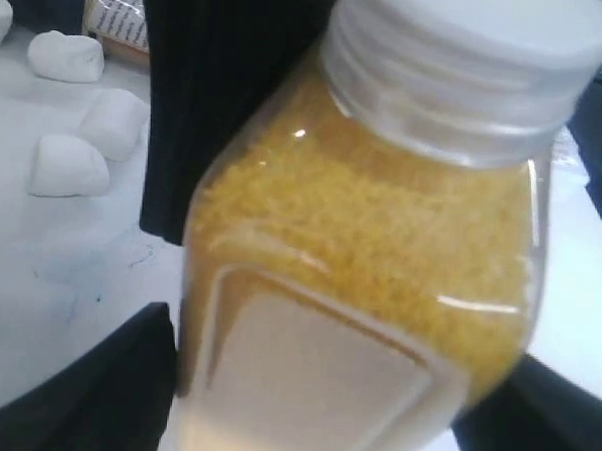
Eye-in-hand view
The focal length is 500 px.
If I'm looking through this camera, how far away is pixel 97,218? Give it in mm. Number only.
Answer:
208
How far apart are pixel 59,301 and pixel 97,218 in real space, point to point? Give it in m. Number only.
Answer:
0.037
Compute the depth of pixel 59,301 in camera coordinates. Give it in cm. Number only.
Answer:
18.7
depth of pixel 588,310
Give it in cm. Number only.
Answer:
26.6
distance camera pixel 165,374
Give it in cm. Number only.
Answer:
11.1
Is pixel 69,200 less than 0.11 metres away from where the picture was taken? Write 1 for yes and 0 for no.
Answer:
0
